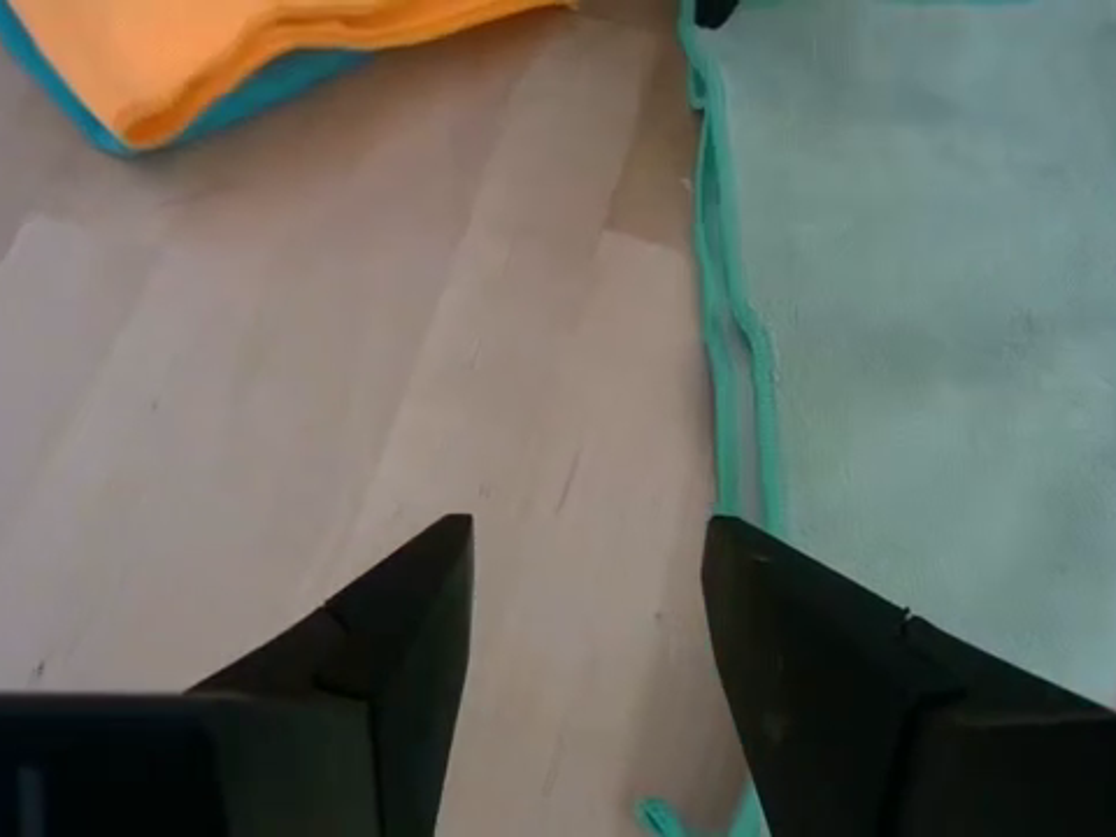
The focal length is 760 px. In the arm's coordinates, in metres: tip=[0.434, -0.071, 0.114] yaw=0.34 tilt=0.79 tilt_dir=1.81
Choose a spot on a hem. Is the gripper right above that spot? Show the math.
Hem: at (728, 370)
Going straight down, the gripper lands at: (519, 663)
Offset right in the image ≈ 0.068 m
Offset up in the image ≈ 0.094 m
Image right, in the arm's axes = (cos(yaw), sin(yaw)) = (cos(0.34), sin(0.34)) = (0.943, 0.333)
Image up, in the arm's axes = (-sin(yaw), cos(yaw)) = (-0.333, 0.943)
Move = offset right × image right + offset up × image up = 0.068 × (0.943, 0.333) + 0.094 × (-0.333, 0.943) = (0.033, 0.111) m
Goal = tip + move = (0.434, -0.071) + (0.033, 0.111) = (0.467, 0.040) m
Distance to move = √(0.033² + 0.111²) = 0.116 m
Lined up (within 0.02 m)? 0.116 ≥ 0.02, so no
